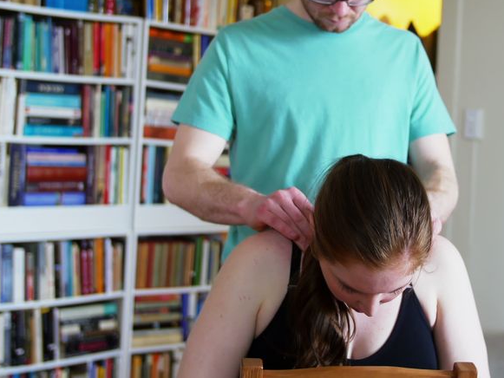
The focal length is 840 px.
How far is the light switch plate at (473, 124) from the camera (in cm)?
363.3
